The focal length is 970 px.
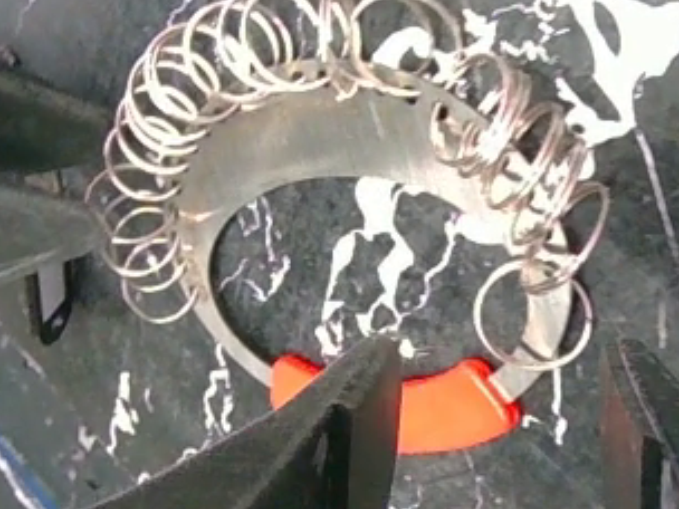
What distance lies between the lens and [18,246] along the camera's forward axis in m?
0.25

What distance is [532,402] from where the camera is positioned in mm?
203

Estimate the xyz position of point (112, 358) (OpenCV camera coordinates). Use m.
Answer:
(-0.070, 0.033, 0.335)

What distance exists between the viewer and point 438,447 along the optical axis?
22.5cm

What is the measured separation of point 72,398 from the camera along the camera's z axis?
14.44 inches

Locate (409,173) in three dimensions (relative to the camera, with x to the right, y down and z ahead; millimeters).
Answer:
(15, -17, 206)

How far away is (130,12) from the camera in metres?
0.26

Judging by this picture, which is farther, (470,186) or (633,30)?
(470,186)

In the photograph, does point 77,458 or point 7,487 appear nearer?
point 77,458

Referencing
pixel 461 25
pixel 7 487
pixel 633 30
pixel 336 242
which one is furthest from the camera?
pixel 7 487

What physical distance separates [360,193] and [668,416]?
12.8 cm

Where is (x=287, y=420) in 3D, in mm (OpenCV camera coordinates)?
(-5, 18, 110)

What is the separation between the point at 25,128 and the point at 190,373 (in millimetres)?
83

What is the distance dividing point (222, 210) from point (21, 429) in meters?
0.20

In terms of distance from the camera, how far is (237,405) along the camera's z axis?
0.29 m

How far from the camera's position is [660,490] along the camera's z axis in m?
0.08

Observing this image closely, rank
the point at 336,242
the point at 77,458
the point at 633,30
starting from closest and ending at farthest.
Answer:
the point at 633,30, the point at 336,242, the point at 77,458

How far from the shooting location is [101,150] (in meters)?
0.28

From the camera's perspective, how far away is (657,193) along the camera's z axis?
0.16 m

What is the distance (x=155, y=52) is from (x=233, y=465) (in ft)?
0.55
